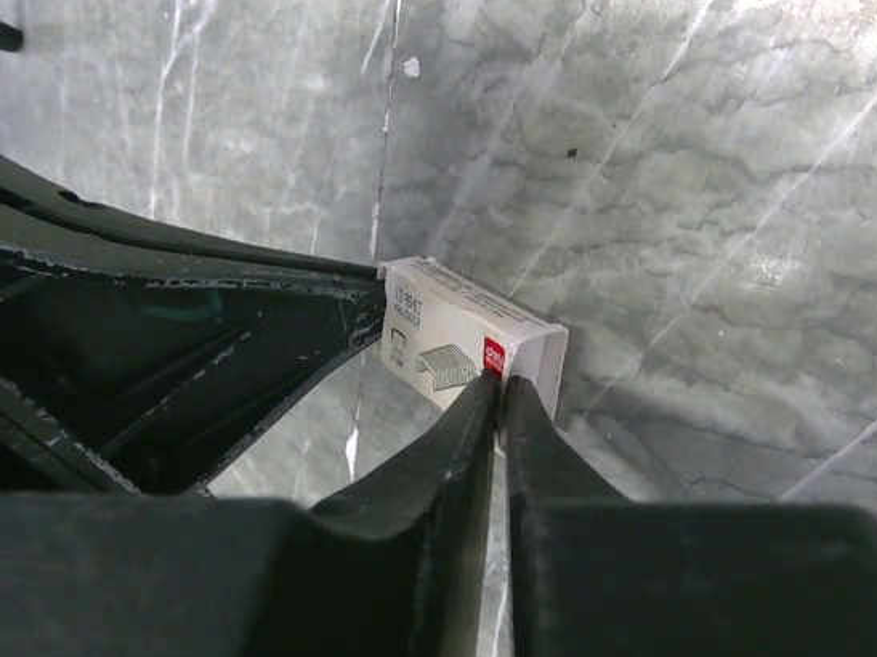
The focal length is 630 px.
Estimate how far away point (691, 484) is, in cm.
13.9
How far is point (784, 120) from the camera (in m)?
0.110
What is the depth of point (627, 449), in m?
0.149
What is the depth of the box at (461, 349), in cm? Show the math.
True size ≈ 3.3 cm
Opposite edges: (434, 403), (491, 293)
Size in the image = √((491 − 434)² + (403 − 293)²) = 124 px
Distance from the camera = focal length × true size ÷ size in the image = 630 × 3.3 ÷ 124 = 16.8 cm
